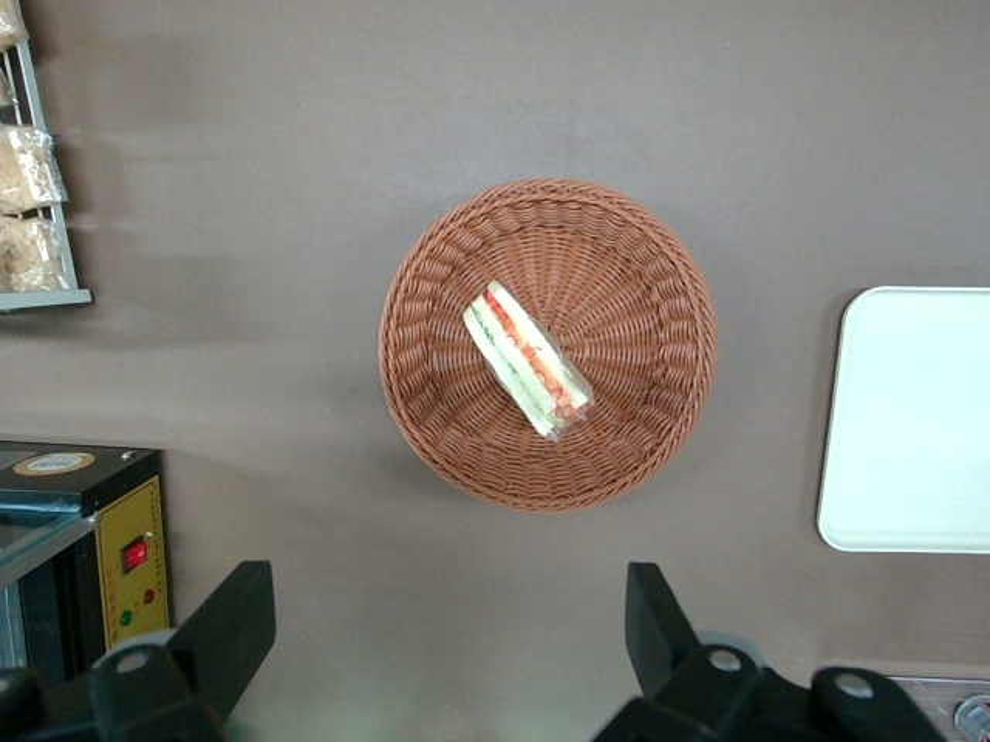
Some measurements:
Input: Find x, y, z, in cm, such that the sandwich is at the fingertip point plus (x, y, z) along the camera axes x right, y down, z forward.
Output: (3.4, -6.7, 32.3)
